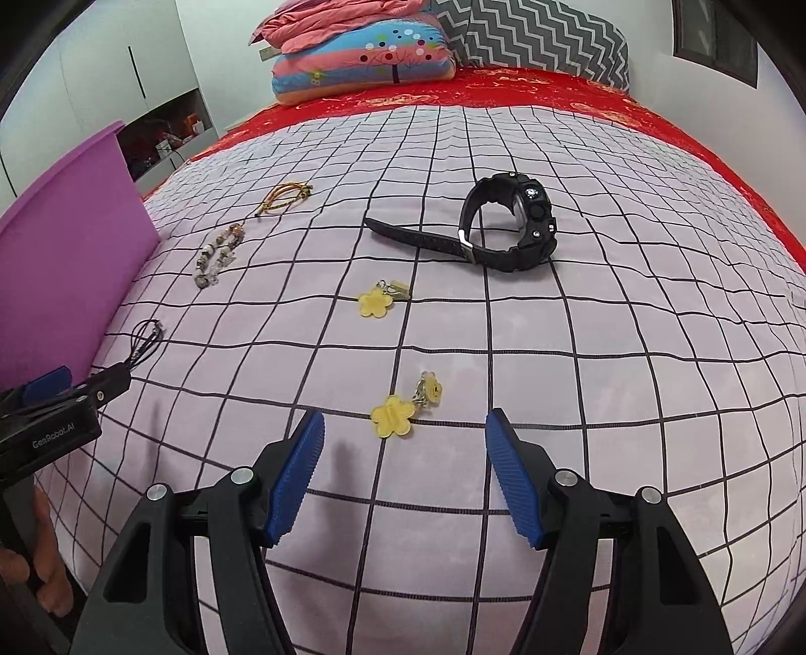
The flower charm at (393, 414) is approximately 2.0 cm in width.
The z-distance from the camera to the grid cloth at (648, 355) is 13.6 cm.
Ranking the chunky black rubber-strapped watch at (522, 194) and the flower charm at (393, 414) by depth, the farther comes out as the chunky black rubber-strapped watch.
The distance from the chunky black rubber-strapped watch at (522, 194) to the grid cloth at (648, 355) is 12.3 cm.
